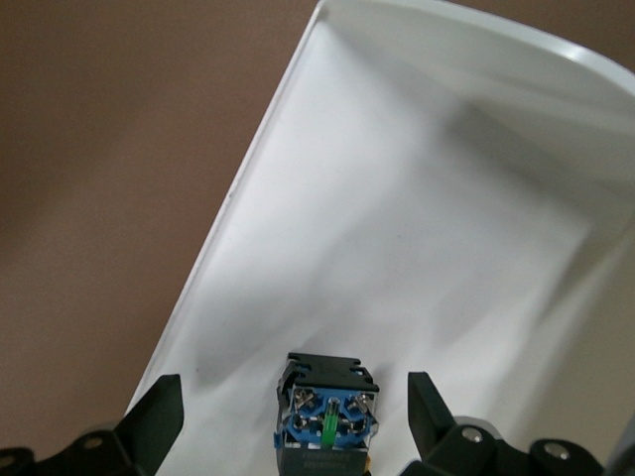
The lateral correction needed for the button at 326,412 is to the right.
